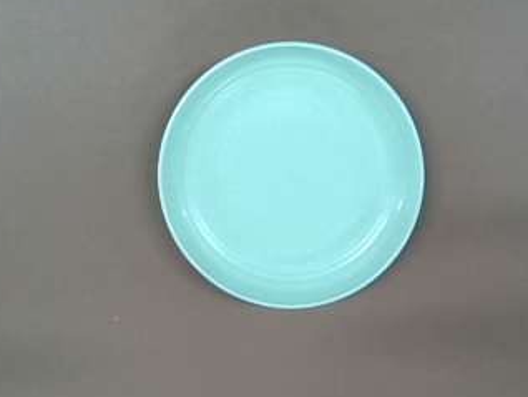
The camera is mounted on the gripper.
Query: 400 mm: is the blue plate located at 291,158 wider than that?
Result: No.
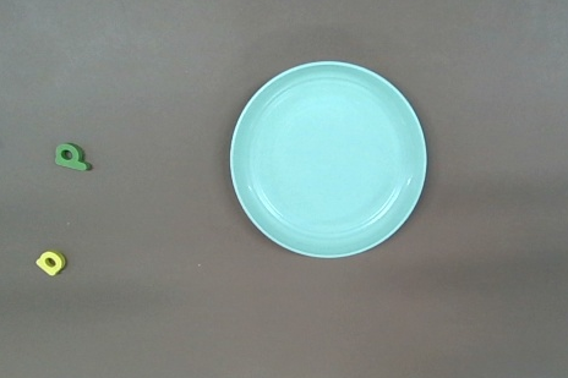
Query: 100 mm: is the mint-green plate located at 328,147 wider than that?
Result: Yes.
